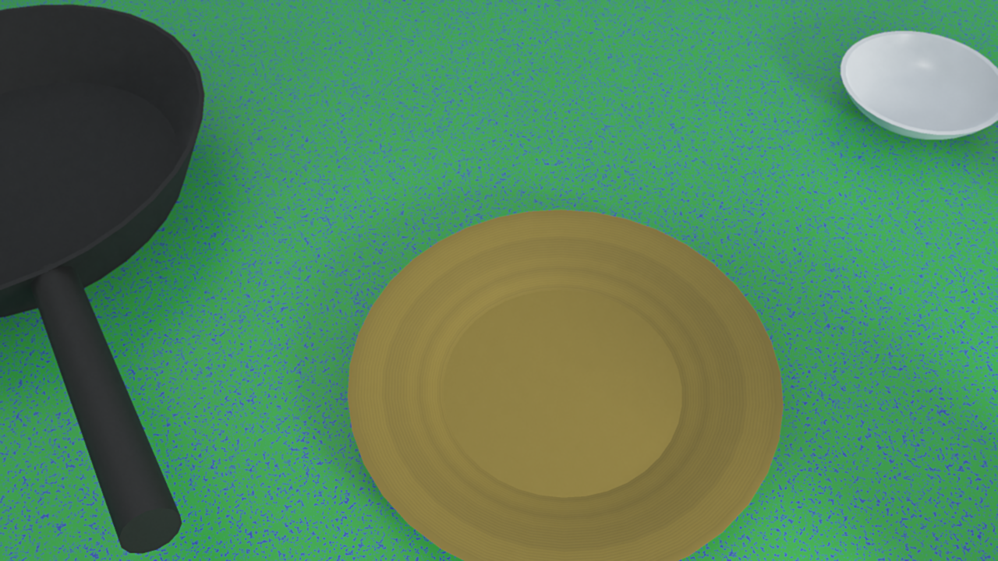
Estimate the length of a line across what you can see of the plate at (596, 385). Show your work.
Physical size ≈ 19.9 cm
Endpoints: (348, 385), (780, 385)
Apparent size = 780 - 348 = 432 px
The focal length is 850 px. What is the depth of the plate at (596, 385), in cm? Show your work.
Distance from the camera = focal length · physical size / apparent size = 850 · 19.9 / 432 = 39.2 cm
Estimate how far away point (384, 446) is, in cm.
38.1
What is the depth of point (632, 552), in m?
0.35
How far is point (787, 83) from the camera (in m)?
0.55
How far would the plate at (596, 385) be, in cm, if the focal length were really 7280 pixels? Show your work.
Distance from the camera = focal length · physical size / apparent size = 7280 · 19.9 / 432 = 335.4 cm
